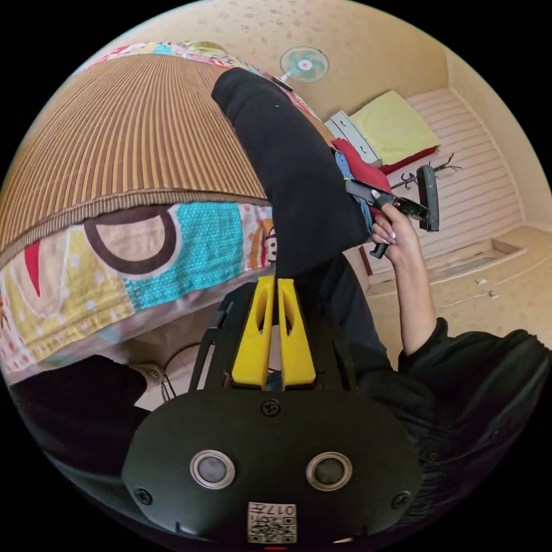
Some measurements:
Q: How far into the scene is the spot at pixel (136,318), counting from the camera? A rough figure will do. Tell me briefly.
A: Along the camera's viewing axis, the spot at pixel (136,318) is 0.14 m out.
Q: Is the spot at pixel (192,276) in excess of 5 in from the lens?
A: Yes
